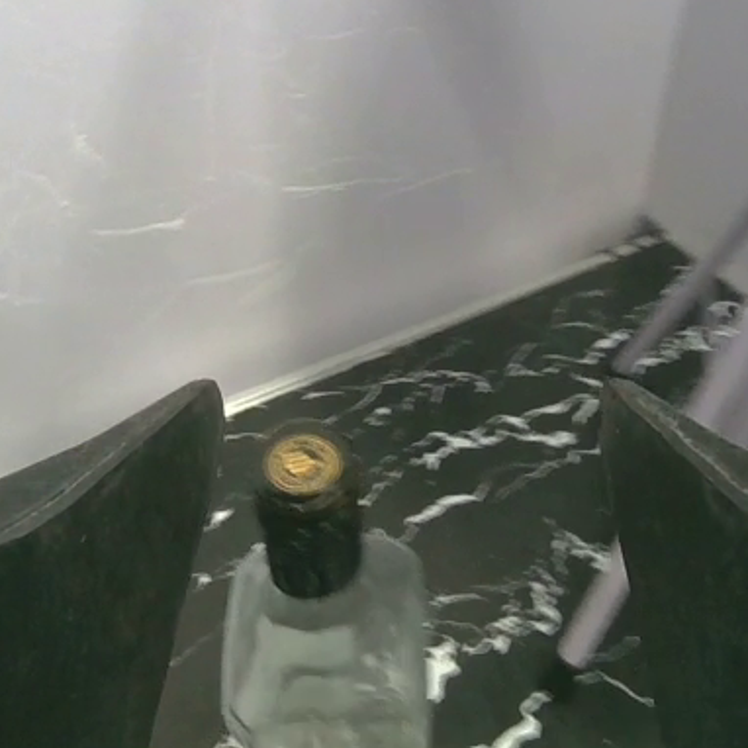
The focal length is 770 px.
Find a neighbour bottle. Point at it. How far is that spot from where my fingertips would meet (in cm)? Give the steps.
Where the fingertips would meet: at (408, 402), depth ~ 14.9 cm
Neighbour bottle: at (326, 684), depth ~ 22.8 cm
Forward = object depth - fingertip depth = 22.8 - 14.9 = 7.9 cm
Right of the fingertips ~ -2.6 cm
Down from the fingertips ~ 9.5 cm
Total distance = sqrt(forward**2 + right**2 + down**2) = sqrt(7.9**2 + (-2.6)**2 + 9.5**2) = 12.6 cm
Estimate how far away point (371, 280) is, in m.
0.640
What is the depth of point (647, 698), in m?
0.418
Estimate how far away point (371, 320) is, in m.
0.666
